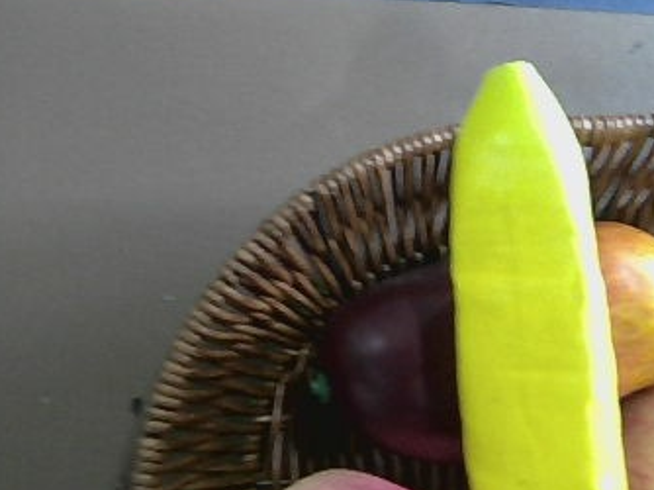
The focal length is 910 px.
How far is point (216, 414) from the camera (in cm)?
27.5
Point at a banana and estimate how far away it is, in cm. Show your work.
Pixel: (535, 367)
Opposite edges: (459, 383), (612, 362)
Size in the image = √((612 − 459)² + (383 − 362)²) = 154 px
Physical size ≈ 3.6 cm
Depth = focal length × physical size / size in the image = 910 × 3.6 / 154 = 21.3 cm
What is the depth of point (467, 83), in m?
0.318
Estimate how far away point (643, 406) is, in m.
0.271
